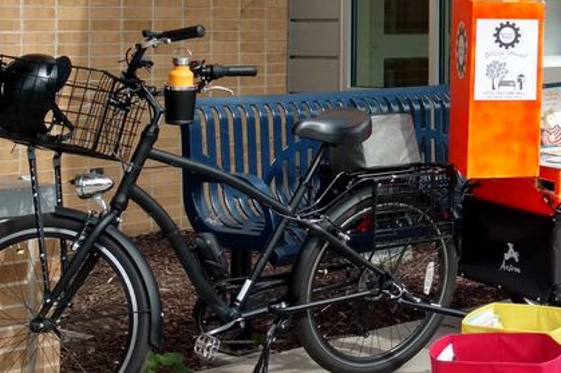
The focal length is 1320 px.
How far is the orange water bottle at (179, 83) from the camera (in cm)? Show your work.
Opposite edges: (179, 49), (179, 125)
Physical span ≈ 29.3 cm
Span in pixels = 125 - 49 = 76 px
Distance = focal length · physical span / span in pixels = 1320 · 29.3 / 76 = 508.9 cm
